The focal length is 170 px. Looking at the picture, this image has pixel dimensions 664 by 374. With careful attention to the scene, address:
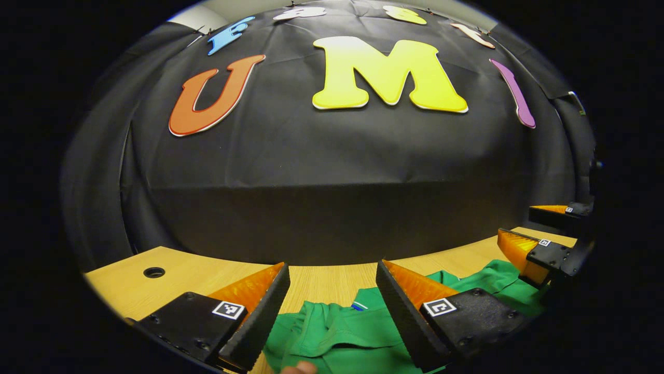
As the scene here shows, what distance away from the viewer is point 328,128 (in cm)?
25.0

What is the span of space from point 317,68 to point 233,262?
478 mm

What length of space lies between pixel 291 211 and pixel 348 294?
0.175 m

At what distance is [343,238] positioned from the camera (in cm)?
26.9

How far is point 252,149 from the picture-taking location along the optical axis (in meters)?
0.244

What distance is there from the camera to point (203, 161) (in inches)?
9.39

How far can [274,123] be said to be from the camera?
246 millimetres

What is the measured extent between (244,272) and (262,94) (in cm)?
38.1

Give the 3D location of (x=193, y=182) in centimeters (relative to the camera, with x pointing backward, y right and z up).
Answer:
(-23.7, -25.9, 1.6)

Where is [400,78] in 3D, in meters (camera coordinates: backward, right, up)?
(-0.252, 0.149, 0.268)

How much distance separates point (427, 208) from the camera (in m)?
0.271

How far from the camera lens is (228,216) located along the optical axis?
0.249 metres

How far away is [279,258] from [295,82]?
0.372 meters

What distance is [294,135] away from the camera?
24.8 cm

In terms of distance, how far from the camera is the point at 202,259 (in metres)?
0.254

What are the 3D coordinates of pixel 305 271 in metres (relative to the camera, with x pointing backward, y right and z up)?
(-0.266, -0.044, -0.166)

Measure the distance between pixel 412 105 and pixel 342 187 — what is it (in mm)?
232

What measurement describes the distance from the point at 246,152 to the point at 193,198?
0.151 m
